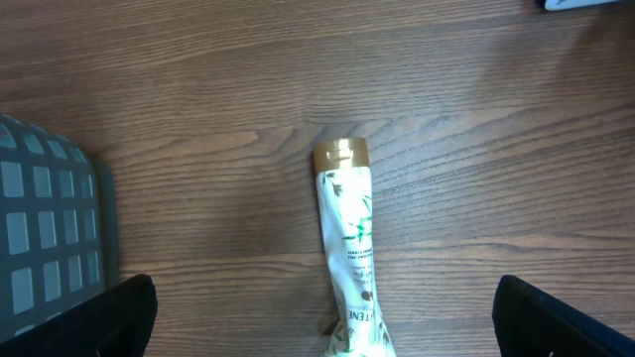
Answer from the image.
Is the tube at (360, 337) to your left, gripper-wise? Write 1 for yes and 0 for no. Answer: 0
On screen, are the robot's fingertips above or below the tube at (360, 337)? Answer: above
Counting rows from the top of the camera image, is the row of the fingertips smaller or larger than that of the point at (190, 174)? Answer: larger
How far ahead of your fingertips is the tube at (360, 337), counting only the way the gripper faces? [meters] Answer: 0.100
